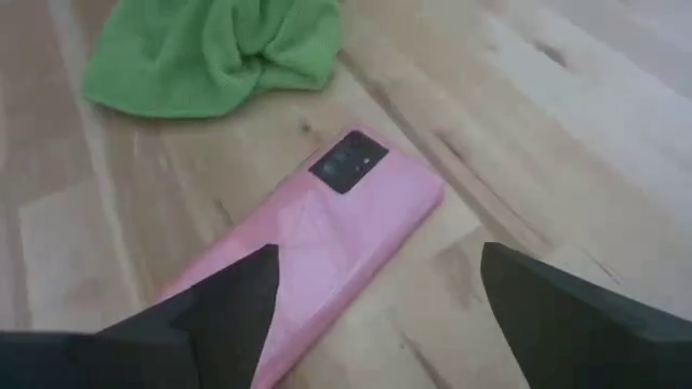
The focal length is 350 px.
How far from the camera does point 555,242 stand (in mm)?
185

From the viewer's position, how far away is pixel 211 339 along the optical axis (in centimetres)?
6.3

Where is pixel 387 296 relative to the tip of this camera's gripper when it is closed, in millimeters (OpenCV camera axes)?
(9, 31, 64)

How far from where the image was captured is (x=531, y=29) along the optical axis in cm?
27.3

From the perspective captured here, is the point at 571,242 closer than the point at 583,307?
No

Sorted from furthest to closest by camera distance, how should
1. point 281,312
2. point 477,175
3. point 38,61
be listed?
point 38,61, point 477,175, point 281,312

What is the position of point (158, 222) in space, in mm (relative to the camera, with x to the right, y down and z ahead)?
(-108, 14, 198)

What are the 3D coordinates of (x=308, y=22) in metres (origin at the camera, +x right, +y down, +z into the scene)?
(-0.029, -0.128, 0.253)

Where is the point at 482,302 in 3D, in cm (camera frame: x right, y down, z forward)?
(6.6, 5.1, 17.1)

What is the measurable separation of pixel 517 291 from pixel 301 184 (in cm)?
13.9

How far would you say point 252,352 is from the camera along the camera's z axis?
0.083m

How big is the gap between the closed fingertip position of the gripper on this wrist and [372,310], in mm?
71

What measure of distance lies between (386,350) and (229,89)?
0.183m

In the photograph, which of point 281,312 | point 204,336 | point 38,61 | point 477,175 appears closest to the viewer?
point 204,336

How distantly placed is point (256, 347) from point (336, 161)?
136mm

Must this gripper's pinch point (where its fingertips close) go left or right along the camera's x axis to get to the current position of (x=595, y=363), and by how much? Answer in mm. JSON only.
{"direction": "right", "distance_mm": 35}

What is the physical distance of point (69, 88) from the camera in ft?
0.840

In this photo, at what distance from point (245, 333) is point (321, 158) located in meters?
0.143

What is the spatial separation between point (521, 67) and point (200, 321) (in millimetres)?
270

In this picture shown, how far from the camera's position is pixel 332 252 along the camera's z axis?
0.183m

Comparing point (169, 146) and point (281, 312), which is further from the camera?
point (169, 146)

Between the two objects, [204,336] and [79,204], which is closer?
[204,336]

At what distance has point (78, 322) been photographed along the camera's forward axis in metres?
0.172

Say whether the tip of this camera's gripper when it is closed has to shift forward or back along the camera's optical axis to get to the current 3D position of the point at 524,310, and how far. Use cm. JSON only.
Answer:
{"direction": "back", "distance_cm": 2.5}

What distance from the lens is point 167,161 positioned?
0.719ft

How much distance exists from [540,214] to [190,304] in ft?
0.614

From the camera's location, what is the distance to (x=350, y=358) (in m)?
0.160
